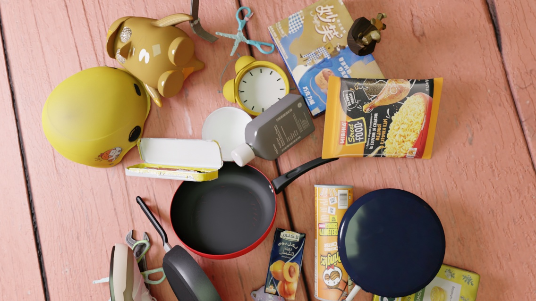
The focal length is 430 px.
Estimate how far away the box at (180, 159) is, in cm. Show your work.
Edges: (126, 167), (218, 173)
True span parallel to the image plane ≈ 18.8 cm
Apparent span = √((218 - 126)² + (173 - 167)²) = 92 px
Depth = focal length × true span / apparent span = 430 × 18.8 / 92 = 87.9 cm
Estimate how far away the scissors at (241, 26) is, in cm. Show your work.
Edges: (240, 7), (270, 53)
True span parallel to the image plane ≈ 11.8 cm
Apparent span = √((270 - 240)² + (53 - 7)²) = 55 px
Depth = focal length × true span / apparent span = 430 × 11.8 / 55 = 92.3 cm
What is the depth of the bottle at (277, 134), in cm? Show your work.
Edges: (233, 160), (307, 107)
True span parallel to the image plane ≈ 17.8 cm
Apparent span = √((307 - 233)² + (160 - 107)²) = 91 px
Depth = focal length × true span / apparent span = 430 × 17.8 / 91 = 84.1 cm
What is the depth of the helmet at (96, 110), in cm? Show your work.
Edges: (41, 116), (148, 116)
True span parallel to the image plane ≈ 22.6 cm
Apparent span = 148 - 41 = 107 px
Depth = focal length × true span / apparent span = 430 × 22.6 / 107 = 90.8 cm
